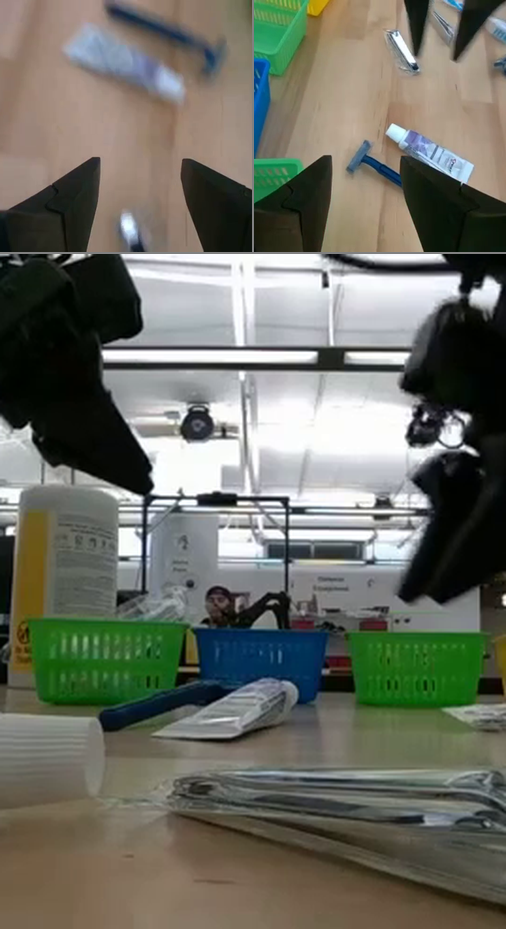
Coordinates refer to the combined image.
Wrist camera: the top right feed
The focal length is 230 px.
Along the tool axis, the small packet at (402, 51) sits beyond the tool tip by 248 millimetres.
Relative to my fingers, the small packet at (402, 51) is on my right.
